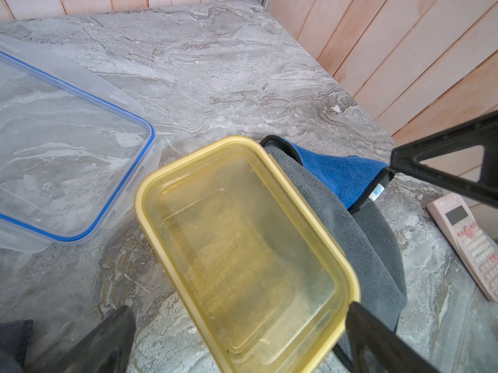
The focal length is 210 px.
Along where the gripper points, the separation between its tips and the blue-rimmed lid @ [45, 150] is 5.8in.
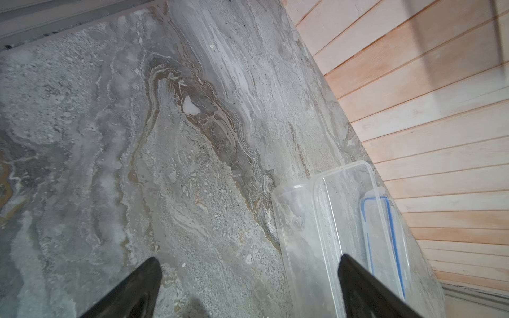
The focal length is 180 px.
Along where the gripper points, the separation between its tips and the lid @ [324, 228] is 6.3in.
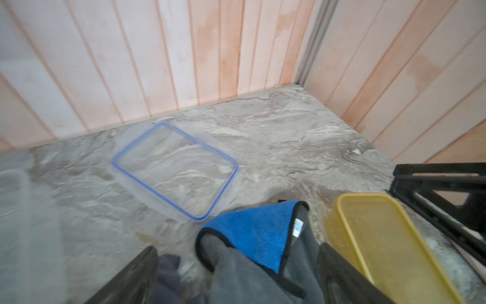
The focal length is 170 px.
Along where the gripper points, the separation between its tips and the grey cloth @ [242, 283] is 2.5in.
